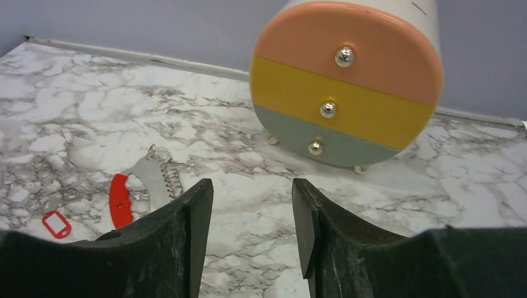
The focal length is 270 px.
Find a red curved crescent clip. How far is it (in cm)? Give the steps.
Position in the image: (119, 200)
Edge pixels: (109, 202), (129, 199)
Span in the image = sqrt((129 - 109)^2 + (202 - 199)^2) = 20 px
Real span ≈ 2.8 cm
Depth = focal length * real span / span in the image = 270 * 2.8 / 20 = 37.8 cm
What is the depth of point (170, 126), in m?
0.49
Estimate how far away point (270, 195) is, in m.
0.41
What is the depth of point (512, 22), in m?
0.41
